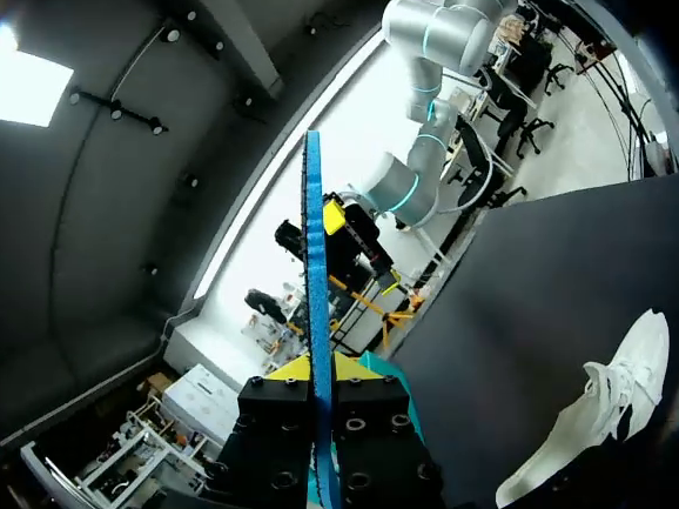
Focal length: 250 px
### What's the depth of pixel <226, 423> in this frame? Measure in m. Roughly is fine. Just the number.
2.2

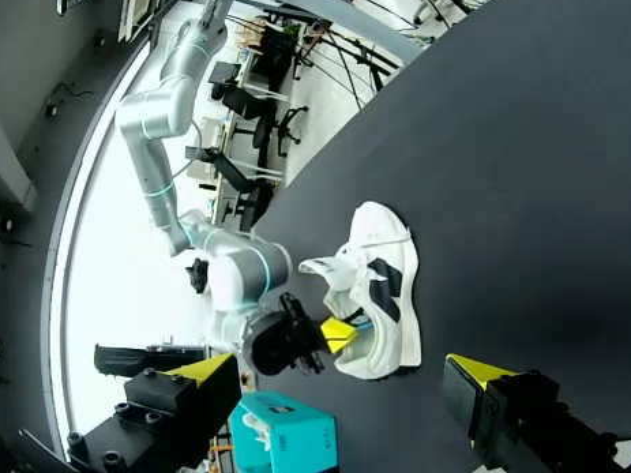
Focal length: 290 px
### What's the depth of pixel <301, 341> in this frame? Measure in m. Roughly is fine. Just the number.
0.4

